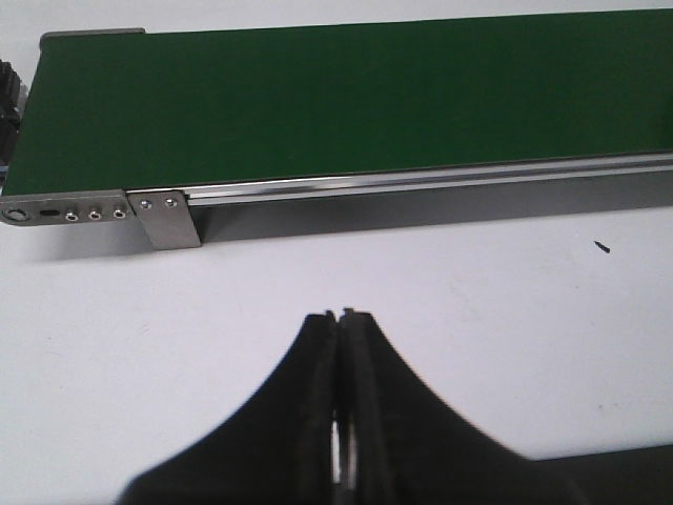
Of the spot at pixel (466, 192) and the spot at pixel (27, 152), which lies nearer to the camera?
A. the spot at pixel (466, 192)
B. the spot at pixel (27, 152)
B.

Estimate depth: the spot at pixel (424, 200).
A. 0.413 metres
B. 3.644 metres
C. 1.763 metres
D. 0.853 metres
A.

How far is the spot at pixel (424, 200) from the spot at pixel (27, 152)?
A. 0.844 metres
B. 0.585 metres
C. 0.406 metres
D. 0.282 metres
D.

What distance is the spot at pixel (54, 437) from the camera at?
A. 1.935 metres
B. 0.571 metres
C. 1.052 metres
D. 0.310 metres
D.

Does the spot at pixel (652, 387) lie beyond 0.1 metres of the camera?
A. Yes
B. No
A.

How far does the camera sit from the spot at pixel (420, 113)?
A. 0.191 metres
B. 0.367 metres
B.

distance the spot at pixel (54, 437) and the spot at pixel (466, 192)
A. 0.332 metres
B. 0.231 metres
A.

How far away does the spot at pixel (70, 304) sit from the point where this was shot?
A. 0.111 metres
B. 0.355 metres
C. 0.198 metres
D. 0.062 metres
B.

